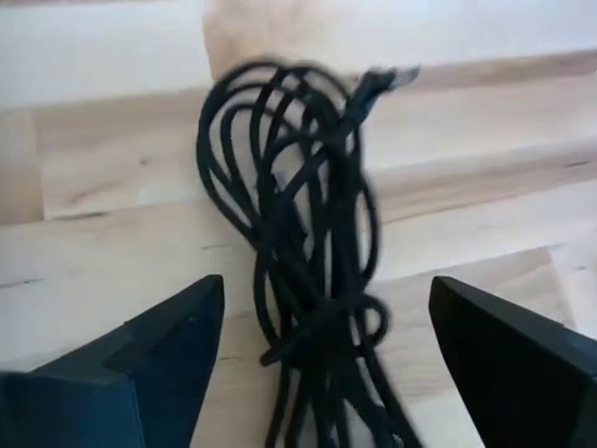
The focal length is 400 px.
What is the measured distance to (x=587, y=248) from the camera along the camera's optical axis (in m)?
0.20

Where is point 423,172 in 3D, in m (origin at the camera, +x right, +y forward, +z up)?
(0.057, 0.186, 0.023)

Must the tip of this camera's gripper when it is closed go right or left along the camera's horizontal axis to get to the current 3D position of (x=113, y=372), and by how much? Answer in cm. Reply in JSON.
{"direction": "left", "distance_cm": 3.2}

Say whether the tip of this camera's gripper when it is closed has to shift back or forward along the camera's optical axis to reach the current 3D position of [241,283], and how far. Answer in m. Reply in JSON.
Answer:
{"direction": "forward", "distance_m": 0.048}

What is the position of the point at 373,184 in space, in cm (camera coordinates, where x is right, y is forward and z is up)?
(3.3, 17.9, 1.7)

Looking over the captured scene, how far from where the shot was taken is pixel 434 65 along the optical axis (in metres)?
0.20

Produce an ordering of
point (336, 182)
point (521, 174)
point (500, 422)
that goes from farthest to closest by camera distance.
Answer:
point (521, 174), point (336, 182), point (500, 422)

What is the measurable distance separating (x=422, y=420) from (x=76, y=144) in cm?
17.5

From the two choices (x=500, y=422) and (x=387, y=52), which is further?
(x=387, y=52)

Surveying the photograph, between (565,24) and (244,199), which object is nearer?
(244,199)

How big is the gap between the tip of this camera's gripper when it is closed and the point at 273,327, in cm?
4.7

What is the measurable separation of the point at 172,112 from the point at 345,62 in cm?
8.4

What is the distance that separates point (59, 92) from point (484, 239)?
193 millimetres

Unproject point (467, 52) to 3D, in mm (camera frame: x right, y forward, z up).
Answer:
(85, 207, 87)

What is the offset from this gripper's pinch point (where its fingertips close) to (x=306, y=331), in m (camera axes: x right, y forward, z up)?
(-0.003, 0.035, -0.018)

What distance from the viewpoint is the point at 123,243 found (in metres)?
0.15

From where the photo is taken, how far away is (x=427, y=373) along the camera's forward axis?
0.16m

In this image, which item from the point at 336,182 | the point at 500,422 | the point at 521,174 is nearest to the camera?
the point at 500,422

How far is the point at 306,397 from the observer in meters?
0.15

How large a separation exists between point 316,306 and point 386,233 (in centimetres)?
5.0

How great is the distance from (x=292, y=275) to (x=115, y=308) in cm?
6.7

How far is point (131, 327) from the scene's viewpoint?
0.07 m

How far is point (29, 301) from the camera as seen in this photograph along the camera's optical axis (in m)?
0.14

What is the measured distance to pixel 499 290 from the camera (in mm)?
180

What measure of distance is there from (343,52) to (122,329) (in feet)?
0.55

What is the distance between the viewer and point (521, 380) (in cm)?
6.5

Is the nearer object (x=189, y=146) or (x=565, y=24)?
(x=189, y=146)
